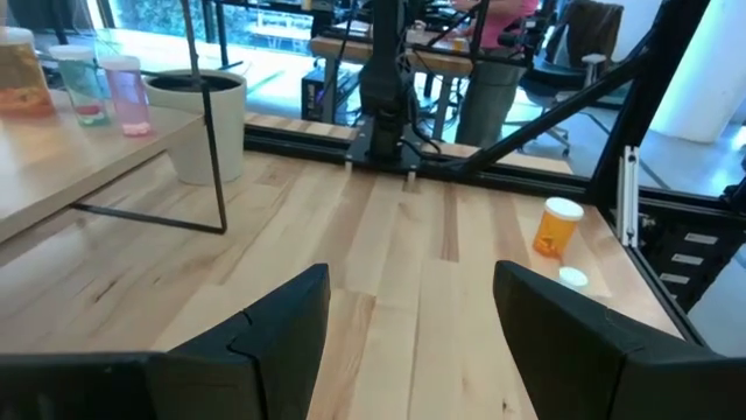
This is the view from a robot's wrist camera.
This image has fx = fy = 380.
If the gripper closed right now aiming at the small pink bottle near [120, 65], on which side of the gripper, from the camera's view, would the small pink bottle near [120, 65] be left behind, right or left?
[A] right [B] left
B
Seen through the back of a slide of this image, which side holds the white cap near [561, 208], left or right?
[A] left [B] right
A
Which of the white cap near [561, 208] or the small pink bottle near [120, 65] would a ball rolled straight from the camera at constant speed take longer to hit, if aimed at each in turn?
[A] the white cap [B] the small pink bottle
A
Is it wrong to say the small pink bottle near [120, 65] isn't to the right of the white cap near [561, 208]?
[A] yes [B] no
B
In a coordinate system for this image where y increases upward, would the white cap near [561, 208] get a higher y value than the small pink bottle near [120, 65]?
[A] yes [B] no
B
